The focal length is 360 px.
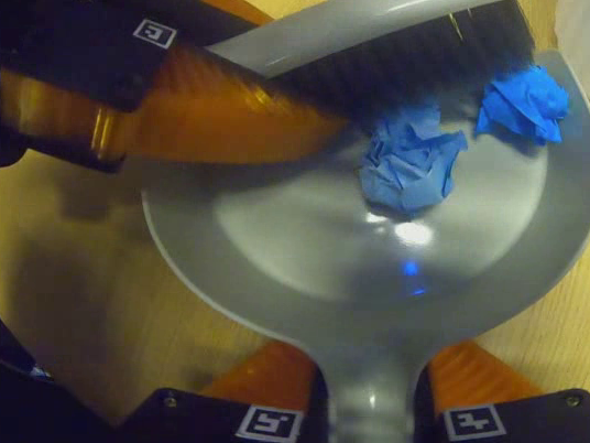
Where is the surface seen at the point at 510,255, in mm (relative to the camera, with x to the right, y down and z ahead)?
(92, 20, 133)

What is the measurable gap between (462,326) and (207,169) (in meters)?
0.14

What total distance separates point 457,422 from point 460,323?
0.06m

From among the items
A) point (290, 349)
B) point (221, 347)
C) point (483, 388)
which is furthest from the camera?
point (221, 347)

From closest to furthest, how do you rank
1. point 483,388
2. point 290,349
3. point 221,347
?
point 483,388 < point 290,349 < point 221,347

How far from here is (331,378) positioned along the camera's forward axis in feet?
0.36

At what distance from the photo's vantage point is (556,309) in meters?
0.13

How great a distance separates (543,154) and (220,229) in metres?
0.16

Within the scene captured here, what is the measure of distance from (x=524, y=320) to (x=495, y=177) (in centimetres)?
8.0

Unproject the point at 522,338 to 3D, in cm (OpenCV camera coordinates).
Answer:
(10.1, 6.8, 13.3)

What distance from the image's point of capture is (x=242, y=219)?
0.17m

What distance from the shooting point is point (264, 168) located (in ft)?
0.57

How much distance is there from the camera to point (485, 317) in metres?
0.11

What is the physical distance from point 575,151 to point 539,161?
2.1cm

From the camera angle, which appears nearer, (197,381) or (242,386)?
(242,386)

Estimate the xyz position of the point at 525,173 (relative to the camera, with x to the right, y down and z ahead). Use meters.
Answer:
(0.107, -0.023, 0.137)

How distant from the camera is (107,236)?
22.1cm

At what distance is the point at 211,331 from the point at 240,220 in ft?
0.24

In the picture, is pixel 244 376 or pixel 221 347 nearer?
pixel 244 376

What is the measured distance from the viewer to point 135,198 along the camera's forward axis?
8.60 inches

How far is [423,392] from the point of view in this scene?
0.303 ft

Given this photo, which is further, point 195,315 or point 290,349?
point 195,315

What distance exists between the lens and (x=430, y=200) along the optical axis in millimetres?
140
